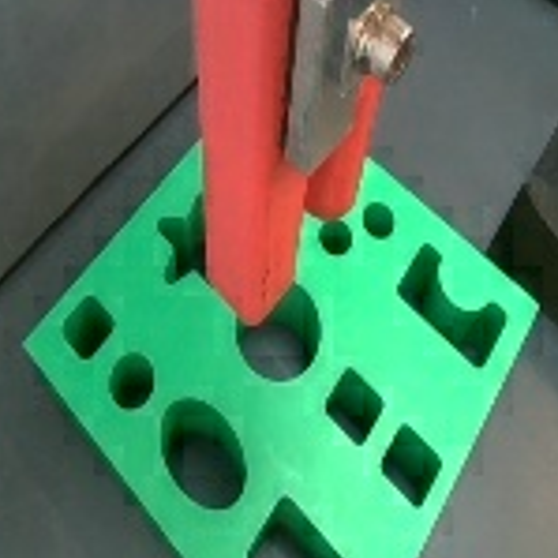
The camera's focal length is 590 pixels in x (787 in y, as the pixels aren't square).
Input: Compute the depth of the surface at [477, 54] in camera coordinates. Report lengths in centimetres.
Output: 53.0 centimetres from the camera.
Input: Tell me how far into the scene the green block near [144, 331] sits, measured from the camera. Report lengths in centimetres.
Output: I'd say 35.9 centimetres.
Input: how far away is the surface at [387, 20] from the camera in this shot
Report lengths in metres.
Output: The depth is 0.108 metres.
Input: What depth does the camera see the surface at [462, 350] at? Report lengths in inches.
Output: 16.3 inches.
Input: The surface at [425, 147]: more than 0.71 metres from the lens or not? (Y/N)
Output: N
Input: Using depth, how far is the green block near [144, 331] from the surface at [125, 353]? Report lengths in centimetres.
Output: Somewhere around 1.5 centimetres.
